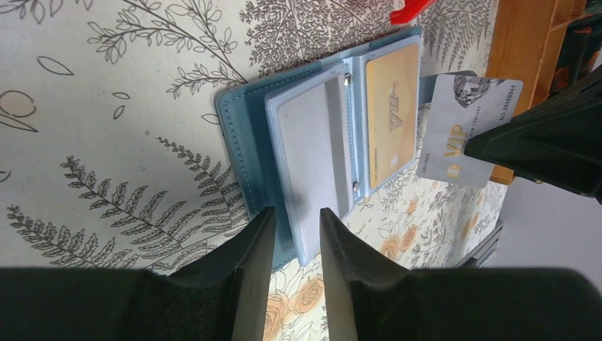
Q1. what's the x/y/z offset of the wallet from the fingertips in inches? camera axes: x right, y down, z forward
A1. (0.4, -1.7, -0.1)

Q2. Tell me where the gold card is, measured from the fingertips: x, y, z in inches, camera axes x right, y down, z forward.
A2. (2.2, -3.2, 1.4)

